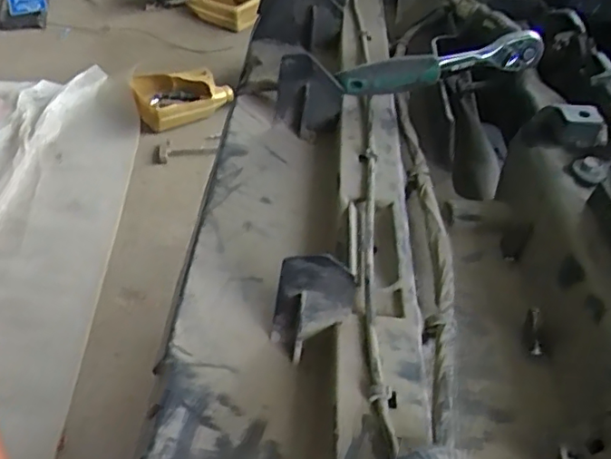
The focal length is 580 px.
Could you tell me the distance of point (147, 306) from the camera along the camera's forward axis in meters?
1.32

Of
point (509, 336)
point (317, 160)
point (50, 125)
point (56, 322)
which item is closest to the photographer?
point (509, 336)

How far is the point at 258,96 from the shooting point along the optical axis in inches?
16.81

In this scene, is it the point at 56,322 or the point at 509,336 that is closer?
the point at 509,336

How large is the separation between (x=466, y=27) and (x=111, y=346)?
1083 mm

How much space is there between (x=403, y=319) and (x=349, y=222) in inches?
2.66

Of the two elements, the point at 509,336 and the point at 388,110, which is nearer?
the point at 509,336

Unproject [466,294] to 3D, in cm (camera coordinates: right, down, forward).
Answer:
(8.6, 3.5, 30.9)

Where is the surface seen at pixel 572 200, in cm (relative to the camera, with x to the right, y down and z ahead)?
(14.1, -1.6, 30.7)

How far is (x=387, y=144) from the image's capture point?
0.36 m

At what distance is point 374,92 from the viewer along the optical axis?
0.39m

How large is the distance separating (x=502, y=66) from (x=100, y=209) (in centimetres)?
126.8

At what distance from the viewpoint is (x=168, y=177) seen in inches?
65.26

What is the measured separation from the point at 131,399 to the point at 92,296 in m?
0.28

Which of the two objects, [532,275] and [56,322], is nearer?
[532,275]

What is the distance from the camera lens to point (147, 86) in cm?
185.4

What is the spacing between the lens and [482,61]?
1.339ft

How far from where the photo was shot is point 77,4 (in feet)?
7.84

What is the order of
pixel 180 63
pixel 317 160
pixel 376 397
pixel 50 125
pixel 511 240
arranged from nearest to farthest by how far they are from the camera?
pixel 376 397 → pixel 511 240 → pixel 317 160 → pixel 50 125 → pixel 180 63

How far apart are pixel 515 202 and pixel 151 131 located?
5.185ft

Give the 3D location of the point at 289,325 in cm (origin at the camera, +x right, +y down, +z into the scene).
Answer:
(-0.7, 4.3, 25.9)

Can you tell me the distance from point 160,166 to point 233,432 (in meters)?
1.50

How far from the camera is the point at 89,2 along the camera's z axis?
241.0 cm
